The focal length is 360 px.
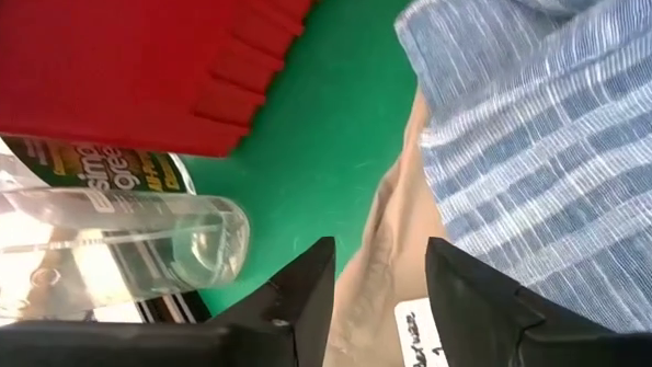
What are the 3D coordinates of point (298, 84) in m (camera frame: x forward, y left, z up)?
(0.296, 0.023, 0.081)

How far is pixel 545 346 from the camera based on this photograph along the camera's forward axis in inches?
1.94

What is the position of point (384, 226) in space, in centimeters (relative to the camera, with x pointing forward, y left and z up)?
(20.4, -3.4, -2.5)

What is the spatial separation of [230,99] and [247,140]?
0.168ft

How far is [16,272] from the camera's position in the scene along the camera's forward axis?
0.213 metres

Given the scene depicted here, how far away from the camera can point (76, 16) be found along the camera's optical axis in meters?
0.185

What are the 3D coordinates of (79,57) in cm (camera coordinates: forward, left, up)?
(19.8, 13.5, 6.9)

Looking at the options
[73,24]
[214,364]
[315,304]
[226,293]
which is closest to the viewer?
[214,364]

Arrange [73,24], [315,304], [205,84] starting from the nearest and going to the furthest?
1. [315,304]
2. [73,24]
3. [205,84]

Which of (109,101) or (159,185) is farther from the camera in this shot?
(159,185)

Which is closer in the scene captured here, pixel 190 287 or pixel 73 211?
pixel 73 211

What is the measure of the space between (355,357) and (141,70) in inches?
8.33

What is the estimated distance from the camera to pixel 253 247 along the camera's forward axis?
1.036 ft

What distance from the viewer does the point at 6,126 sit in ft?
0.645

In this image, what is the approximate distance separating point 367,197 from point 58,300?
209 mm

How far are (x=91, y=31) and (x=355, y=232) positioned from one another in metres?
0.197

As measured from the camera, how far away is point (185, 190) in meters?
0.357

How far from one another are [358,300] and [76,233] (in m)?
0.182

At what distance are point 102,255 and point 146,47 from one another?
13.7 cm

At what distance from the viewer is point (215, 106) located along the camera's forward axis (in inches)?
11.01

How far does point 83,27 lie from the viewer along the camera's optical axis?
19.0 centimetres

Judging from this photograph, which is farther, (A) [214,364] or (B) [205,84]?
(B) [205,84]

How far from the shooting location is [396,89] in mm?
243
